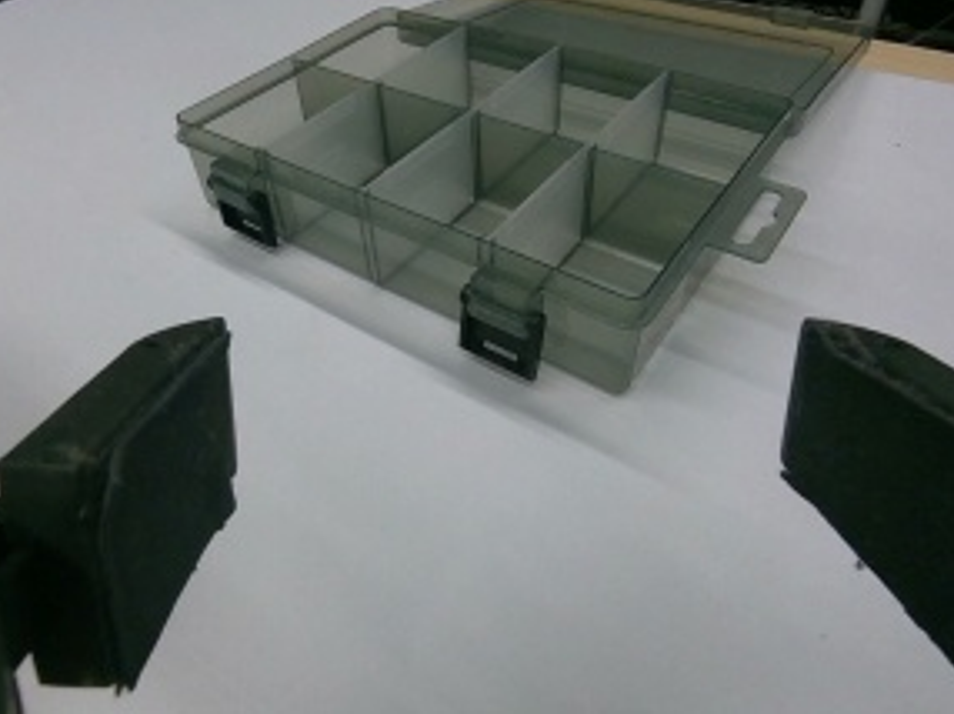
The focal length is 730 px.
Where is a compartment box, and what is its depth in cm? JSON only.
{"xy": [502, 148], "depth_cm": 27.1}
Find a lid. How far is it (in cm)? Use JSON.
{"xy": [772, 51], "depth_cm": 37.7}
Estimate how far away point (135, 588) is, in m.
0.068
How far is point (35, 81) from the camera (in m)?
0.407
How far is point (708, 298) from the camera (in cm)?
24.8
